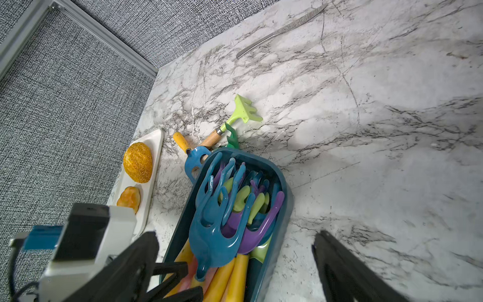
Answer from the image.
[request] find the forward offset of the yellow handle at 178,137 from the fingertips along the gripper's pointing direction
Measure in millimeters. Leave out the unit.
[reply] 364
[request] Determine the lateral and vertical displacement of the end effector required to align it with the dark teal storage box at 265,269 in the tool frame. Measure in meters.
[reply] right by 0.033 and down by 0.113
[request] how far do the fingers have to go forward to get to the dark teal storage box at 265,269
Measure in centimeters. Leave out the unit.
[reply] 5.0
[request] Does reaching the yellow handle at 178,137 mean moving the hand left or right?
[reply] left
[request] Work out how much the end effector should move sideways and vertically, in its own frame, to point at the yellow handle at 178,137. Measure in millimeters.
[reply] left by 159 and down by 100
